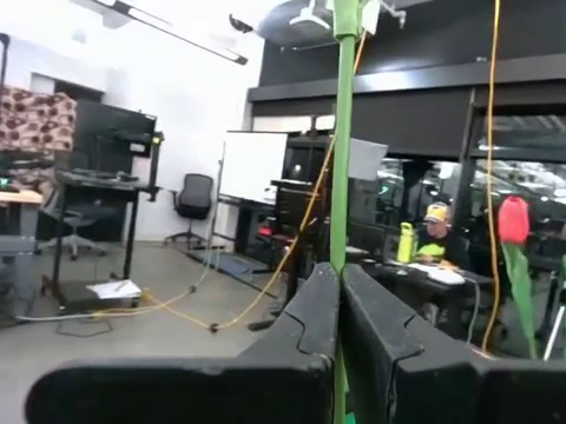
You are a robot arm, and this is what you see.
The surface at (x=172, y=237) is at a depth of 5.20 m.
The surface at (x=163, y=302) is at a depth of 3.15 m.
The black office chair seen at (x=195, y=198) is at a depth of 5.15 m.
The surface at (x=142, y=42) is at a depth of 4.50 m.
